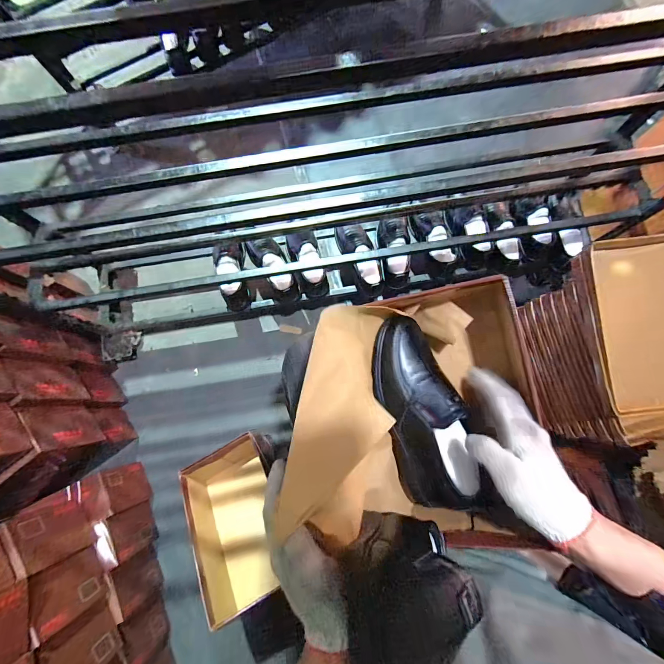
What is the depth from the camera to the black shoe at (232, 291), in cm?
95.8
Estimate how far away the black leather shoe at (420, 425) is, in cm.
45.7
